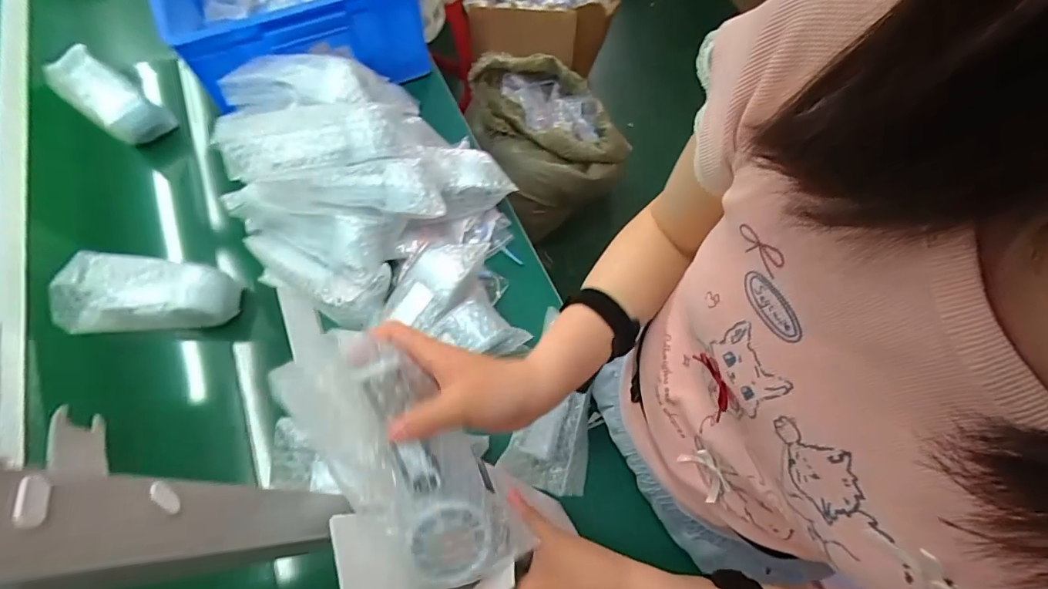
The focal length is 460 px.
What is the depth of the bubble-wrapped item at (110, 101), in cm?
71.5
